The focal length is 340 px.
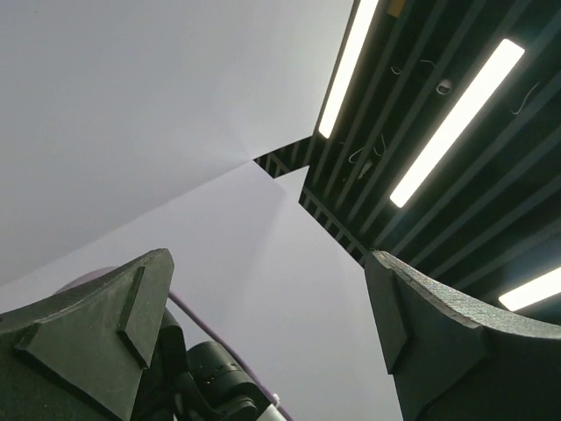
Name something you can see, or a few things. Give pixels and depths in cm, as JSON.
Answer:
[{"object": "ceiling", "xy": [352, 195], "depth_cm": 323.2}]

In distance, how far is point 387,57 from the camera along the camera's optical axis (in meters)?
2.217

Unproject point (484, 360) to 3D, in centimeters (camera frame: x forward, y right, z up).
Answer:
(6.5, 3.8, -2.8)

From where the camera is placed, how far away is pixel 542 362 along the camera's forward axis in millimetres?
50

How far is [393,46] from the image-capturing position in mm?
2149

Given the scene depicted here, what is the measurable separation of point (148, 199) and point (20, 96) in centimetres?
45.4

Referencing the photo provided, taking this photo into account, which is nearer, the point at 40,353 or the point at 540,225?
the point at 40,353

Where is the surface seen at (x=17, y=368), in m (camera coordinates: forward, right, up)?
(0.065, -0.051, -0.029)

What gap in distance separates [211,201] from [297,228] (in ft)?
0.965

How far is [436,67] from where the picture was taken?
2062mm

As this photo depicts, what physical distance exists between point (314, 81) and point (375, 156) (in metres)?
1.811

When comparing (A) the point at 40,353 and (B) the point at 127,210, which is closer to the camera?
(A) the point at 40,353

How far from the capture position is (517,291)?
2.164 meters

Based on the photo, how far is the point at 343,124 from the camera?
9.343 ft

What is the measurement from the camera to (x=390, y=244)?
10.465 feet

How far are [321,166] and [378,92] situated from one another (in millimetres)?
949

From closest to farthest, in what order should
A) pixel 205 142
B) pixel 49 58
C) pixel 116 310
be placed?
pixel 116 310 < pixel 49 58 < pixel 205 142

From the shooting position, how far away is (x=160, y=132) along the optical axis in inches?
34.02
